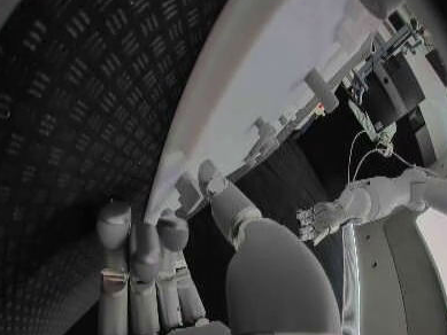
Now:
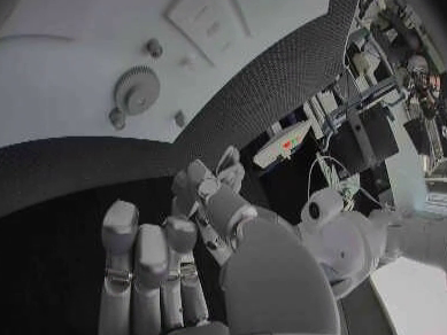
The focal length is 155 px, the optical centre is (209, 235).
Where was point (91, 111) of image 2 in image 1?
[238, 160]
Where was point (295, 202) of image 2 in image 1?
[335, 155]
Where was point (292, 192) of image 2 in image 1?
[330, 145]
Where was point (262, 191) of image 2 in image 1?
[301, 152]
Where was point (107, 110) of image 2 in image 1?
[245, 156]
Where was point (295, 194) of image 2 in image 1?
[334, 147]
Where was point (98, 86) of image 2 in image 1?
[249, 147]
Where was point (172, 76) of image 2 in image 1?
[280, 124]
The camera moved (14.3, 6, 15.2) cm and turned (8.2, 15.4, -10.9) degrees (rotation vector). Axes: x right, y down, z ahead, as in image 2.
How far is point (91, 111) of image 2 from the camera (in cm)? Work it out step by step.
Same point in image 1: (238, 160)
Lens distortion: too large to triangulate
Depth ≈ 13.6 cm
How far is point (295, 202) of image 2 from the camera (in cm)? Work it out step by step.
Same point in image 1: (335, 155)
Lens distortion: too large to triangulate
Depth ≈ 232.5 cm
